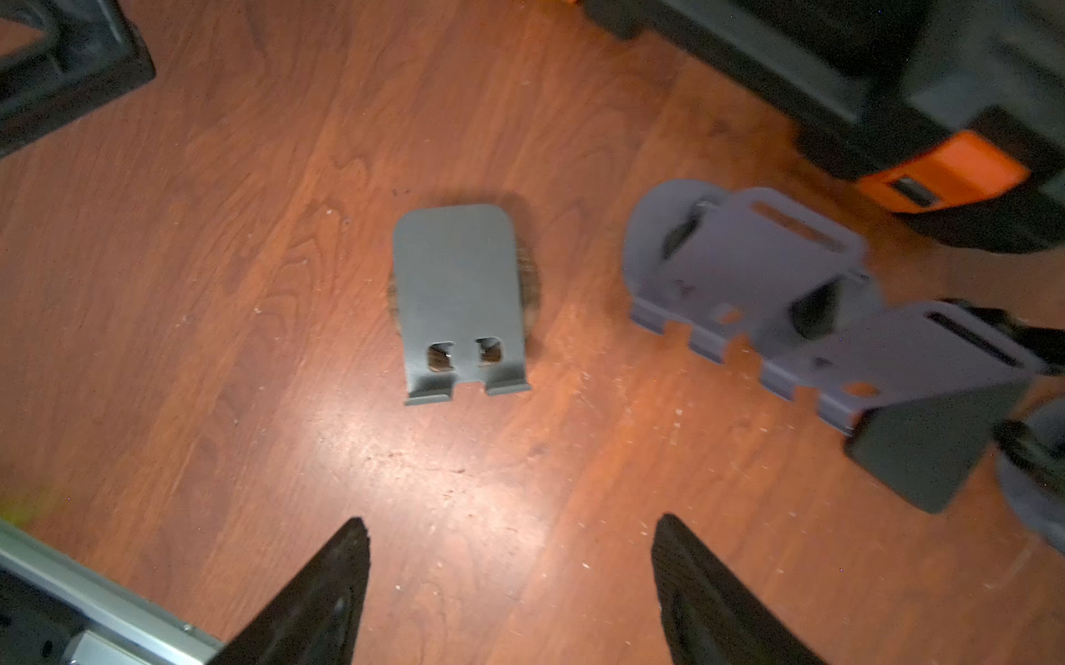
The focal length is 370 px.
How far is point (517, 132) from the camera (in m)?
0.231
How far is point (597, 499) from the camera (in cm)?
24.3
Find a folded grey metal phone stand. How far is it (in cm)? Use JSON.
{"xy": [458, 288], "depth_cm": 20.9}
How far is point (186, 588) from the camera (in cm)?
24.2
